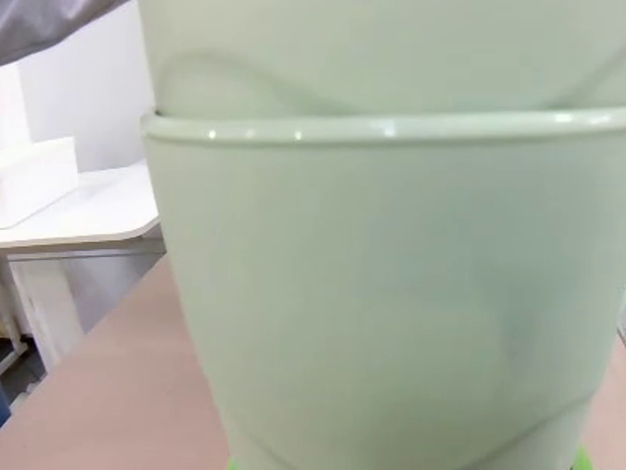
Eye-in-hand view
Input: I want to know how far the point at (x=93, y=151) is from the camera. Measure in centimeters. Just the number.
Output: 215.0
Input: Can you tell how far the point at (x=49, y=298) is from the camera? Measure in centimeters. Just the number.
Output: 194.4
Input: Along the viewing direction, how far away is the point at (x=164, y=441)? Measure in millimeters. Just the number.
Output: 433
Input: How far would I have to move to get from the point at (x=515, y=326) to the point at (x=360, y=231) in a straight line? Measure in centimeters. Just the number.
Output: 2.3
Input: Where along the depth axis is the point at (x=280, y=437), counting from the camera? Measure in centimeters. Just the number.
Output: 7.7
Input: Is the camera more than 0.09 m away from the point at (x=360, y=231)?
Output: no
